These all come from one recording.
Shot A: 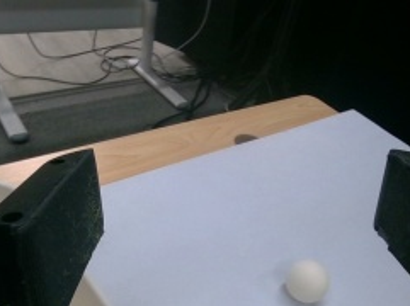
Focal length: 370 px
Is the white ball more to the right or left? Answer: Right.
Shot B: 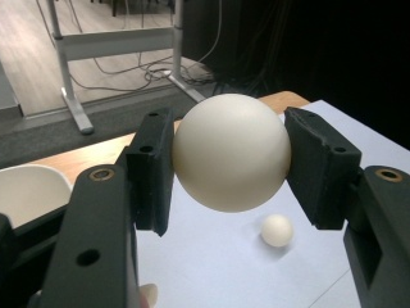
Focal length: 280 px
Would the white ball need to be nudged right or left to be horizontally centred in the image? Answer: Left.
